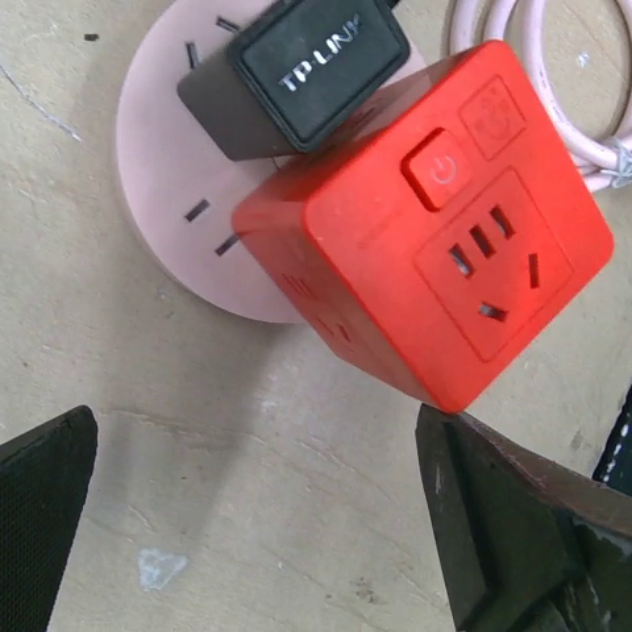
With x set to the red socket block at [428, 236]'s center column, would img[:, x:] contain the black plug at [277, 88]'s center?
no
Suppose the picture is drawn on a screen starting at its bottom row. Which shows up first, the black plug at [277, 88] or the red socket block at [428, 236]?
the red socket block
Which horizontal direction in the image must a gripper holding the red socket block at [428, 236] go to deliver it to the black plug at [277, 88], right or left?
left
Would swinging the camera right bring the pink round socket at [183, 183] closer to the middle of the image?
no
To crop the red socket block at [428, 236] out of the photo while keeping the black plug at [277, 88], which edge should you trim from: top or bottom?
bottom
